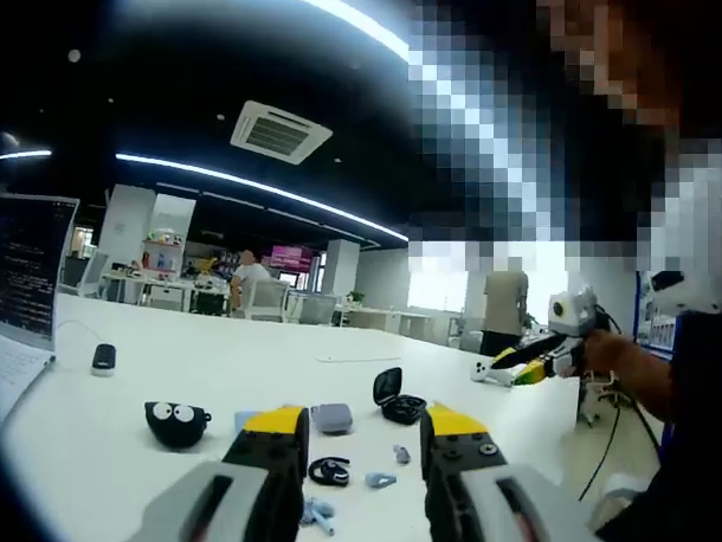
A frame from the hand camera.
Depth estimate for the point at <305, 185>, please. In m, please. Roughly is fine.
Answer: around 3.7 metres
Depth estimate for the point at <334, 191>, please. In m, please. Roughly is fine.
Answer: around 3.9 metres
Depth estimate for the point at <427, 201>, please. In m, please. Roughly is fine.
Answer: around 3.8 metres
Depth estimate for the point at <310, 381>, please. In m, please. Roughly is fine.
Answer: around 0.4 metres
Depth estimate for the point at <298, 260>, please. In m, please. Roughly is fine.
Answer: around 3.4 metres
Depth estimate for the point at <363, 417>, please. In m, please. Roughly is fine.
Answer: around 0.3 metres
